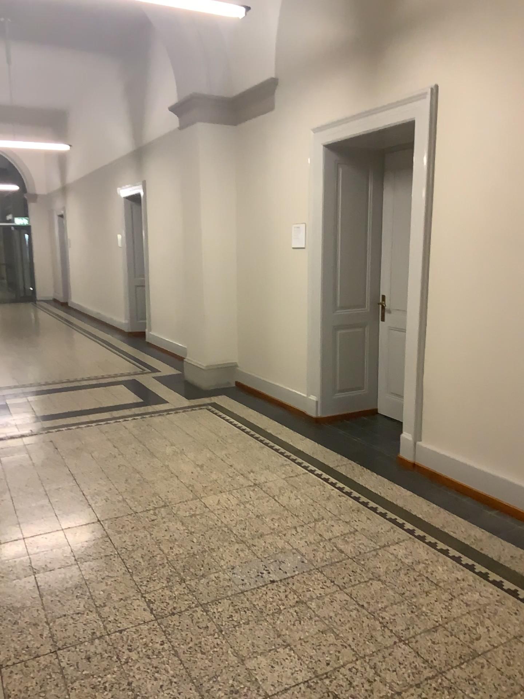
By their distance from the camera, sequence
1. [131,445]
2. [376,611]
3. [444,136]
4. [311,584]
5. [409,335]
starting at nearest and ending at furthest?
[376,611]
[311,584]
[444,136]
[409,335]
[131,445]

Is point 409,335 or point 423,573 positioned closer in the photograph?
point 423,573

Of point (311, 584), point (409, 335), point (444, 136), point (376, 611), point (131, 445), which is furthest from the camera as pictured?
point (131, 445)

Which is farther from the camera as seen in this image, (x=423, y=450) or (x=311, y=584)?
(x=423, y=450)

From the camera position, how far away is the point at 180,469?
13.2ft

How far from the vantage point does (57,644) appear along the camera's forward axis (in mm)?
2281

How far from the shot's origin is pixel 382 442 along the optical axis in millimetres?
4570

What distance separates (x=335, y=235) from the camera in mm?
4766

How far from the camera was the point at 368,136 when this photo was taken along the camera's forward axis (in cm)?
429

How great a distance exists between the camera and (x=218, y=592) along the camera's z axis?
259cm

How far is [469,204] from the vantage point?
11.4ft

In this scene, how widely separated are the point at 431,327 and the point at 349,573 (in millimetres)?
1795

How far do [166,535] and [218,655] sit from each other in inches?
38.2

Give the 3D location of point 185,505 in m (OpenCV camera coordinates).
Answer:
(-0.45, 0.98, 3.47)

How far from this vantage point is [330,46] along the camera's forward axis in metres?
4.51

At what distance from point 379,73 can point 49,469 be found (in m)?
3.60

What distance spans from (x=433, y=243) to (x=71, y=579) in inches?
113

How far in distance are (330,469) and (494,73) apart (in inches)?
104

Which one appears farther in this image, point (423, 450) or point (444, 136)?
point (423, 450)

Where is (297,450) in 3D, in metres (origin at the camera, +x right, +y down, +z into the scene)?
(0.28, 0.82, 4.41)

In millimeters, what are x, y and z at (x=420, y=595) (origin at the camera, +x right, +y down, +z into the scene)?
(706, 1121, 2572)

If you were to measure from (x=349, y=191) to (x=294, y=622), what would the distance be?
3.57m

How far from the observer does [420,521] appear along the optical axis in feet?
10.6
